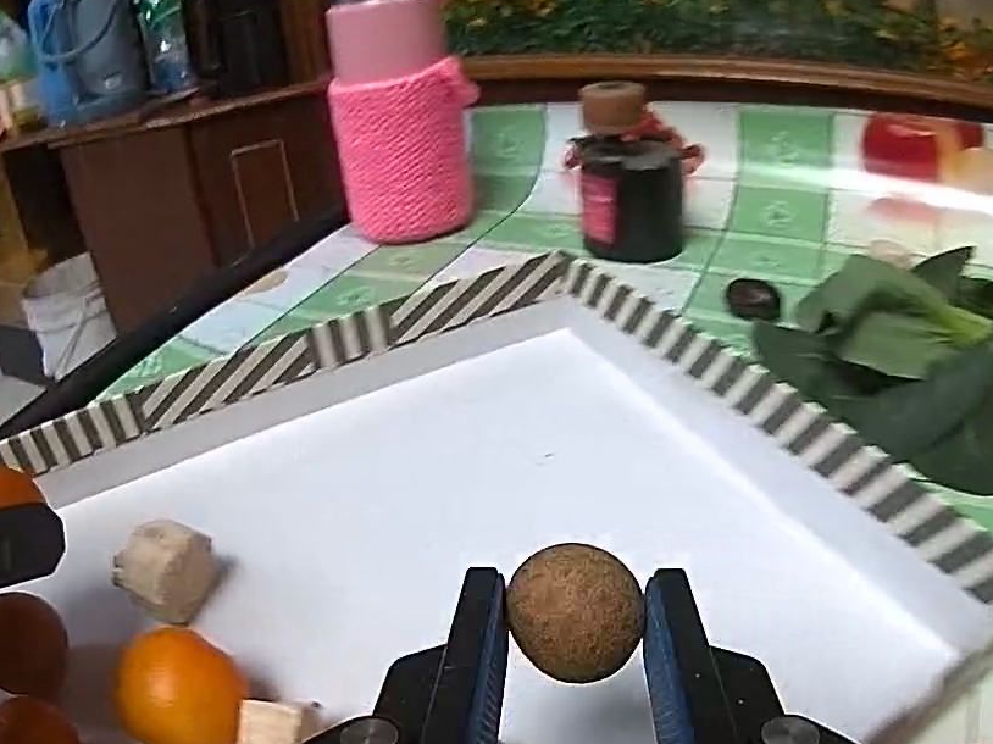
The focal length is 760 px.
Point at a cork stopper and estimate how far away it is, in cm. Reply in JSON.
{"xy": [613, 106], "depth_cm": 36.1}
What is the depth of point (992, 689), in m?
0.164
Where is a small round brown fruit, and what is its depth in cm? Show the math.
Pixel: (571, 595)
Opposite edges: (575, 544), (575, 682)
Apparent size = 682 - 544 = 138 px
Actual size ≈ 2.2 cm
Distance = focal length * actual size / apparent size = 760 * 2.2 / 138 = 12.1 cm
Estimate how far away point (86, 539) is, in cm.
22.7
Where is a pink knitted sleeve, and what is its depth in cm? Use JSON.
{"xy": [403, 133], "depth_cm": 39.8}
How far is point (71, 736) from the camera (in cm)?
15.0
